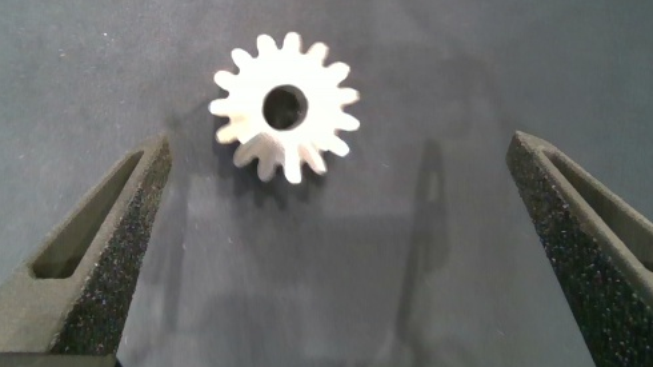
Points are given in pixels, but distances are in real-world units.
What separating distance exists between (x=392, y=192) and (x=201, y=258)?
8.3 cm

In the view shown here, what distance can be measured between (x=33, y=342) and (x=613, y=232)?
106 millimetres

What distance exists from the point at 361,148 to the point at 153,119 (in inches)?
3.29

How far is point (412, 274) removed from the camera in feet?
0.633

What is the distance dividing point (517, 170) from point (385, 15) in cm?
8.6

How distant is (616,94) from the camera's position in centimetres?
19.8

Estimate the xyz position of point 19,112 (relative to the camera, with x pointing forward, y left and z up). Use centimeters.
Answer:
(15.3, 11.5, 2.6)

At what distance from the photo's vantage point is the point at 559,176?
105 millimetres

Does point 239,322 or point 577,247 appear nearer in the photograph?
point 577,247

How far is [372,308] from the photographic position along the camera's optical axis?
0.192 m

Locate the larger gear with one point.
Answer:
[285,108]

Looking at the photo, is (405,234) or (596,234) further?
(405,234)

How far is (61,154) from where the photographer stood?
0.518ft

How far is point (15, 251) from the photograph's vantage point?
16.0cm

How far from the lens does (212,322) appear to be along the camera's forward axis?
17.9 centimetres

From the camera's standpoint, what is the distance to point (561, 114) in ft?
0.637

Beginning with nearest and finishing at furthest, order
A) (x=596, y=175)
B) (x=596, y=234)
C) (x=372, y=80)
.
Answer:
1. (x=596, y=234)
2. (x=372, y=80)
3. (x=596, y=175)

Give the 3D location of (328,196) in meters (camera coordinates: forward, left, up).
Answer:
(0.180, 0.000, -0.005)
